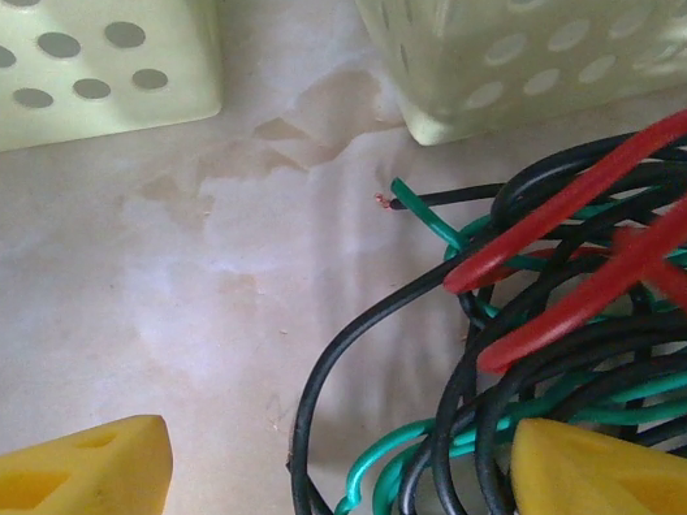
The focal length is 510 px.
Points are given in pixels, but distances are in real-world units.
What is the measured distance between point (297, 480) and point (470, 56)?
94 millimetres

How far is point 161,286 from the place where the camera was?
0.431 ft

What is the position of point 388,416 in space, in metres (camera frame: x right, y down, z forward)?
(0.010, 0.037, 0.119)

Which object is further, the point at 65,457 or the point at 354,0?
the point at 354,0

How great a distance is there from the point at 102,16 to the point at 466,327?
10.7cm

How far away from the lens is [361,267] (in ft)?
0.43

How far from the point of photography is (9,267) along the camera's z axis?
134mm

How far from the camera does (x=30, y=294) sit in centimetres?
13.1

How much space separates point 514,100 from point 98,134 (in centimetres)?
11.4

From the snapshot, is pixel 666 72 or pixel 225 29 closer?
pixel 666 72

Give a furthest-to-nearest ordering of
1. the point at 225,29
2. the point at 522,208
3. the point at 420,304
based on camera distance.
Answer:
1. the point at 225,29
2. the point at 420,304
3. the point at 522,208

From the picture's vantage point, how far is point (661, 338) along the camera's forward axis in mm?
98

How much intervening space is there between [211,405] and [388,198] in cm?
7.0

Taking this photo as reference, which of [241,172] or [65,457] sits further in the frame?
[241,172]

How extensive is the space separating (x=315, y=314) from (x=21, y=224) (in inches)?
3.36

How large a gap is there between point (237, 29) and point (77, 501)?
0.14m

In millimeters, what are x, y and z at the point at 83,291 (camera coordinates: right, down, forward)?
(-67, 9, 131)

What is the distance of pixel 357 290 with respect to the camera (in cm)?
13.0

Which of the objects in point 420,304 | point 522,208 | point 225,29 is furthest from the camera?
point 225,29

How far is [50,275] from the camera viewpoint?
13.3 cm

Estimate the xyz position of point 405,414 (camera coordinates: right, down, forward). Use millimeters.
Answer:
(14, 36, 119)

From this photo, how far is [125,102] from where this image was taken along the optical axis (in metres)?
0.13

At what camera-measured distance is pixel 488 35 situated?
10.3cm
